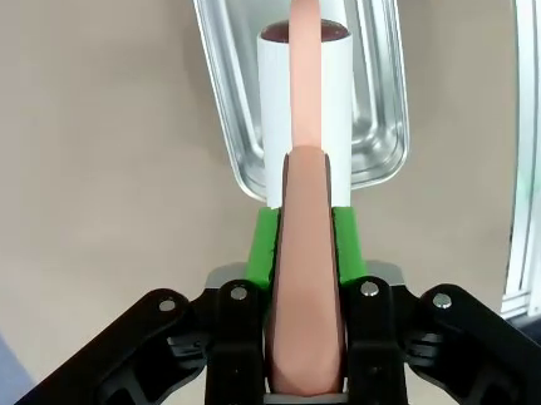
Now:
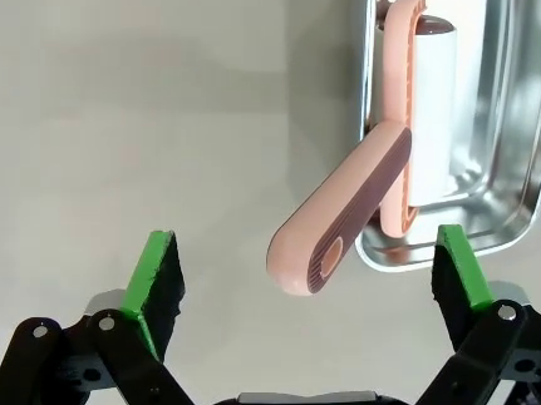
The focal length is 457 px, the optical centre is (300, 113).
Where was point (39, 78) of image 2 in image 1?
[21, 85]
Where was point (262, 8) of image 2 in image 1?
[155, 13]
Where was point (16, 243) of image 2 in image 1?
[23, 209]
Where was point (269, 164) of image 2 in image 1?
[184, 128]
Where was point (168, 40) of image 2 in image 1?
[97, 46]
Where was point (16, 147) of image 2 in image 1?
[14, 135]
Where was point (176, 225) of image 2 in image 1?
[128, 182]
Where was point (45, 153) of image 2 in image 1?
[33, 137]
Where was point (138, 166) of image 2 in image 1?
[94, 139]
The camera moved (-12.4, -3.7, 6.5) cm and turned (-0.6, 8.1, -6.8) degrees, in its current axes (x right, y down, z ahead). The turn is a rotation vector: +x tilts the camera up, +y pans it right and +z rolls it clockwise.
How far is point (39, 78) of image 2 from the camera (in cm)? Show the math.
In image 1: (21, 85)
Lens distortion: too large to triangulate
Depth by eye ≈ 23.1 cm
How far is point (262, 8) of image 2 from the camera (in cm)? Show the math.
In image 1: (155, 13)
Lens distortion: too large to triangulate
Depth by eye ≈ 24.4 cm
